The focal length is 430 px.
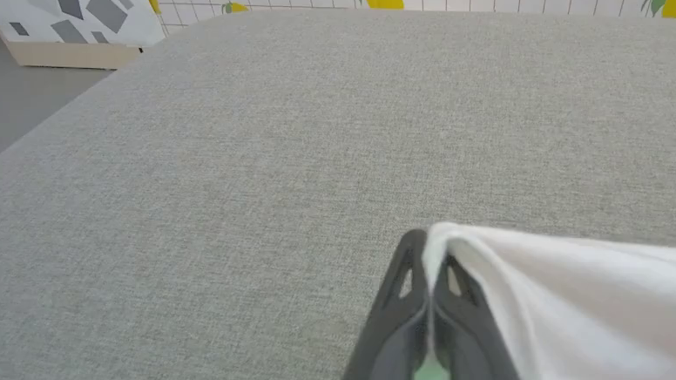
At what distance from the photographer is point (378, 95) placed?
0.274 meters

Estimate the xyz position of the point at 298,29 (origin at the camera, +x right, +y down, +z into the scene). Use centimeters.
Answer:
(-3.4, -14.4, 39.7)

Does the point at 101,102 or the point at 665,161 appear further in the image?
the point at 101,102

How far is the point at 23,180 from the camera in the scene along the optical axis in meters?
0.281

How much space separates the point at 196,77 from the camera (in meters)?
0.345

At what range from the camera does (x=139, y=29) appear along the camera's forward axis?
1181mm

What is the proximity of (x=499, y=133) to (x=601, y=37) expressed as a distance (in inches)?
6.59

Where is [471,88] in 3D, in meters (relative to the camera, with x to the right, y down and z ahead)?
(0.085, -0.066, 0.264)

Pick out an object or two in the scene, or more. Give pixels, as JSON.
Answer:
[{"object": "white sleeve", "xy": [640, 307]}]

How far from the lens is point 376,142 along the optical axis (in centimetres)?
23.7

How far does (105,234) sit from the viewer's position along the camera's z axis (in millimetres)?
226

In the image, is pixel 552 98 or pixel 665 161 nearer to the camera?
pixel 665 161

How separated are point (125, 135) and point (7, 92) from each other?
4.239 feet

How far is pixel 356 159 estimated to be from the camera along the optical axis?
0.756 feet

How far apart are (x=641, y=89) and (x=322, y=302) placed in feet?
0.760

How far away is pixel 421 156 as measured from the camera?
0.731ft

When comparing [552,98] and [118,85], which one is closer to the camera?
[552,98]

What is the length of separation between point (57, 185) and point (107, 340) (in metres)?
0.127
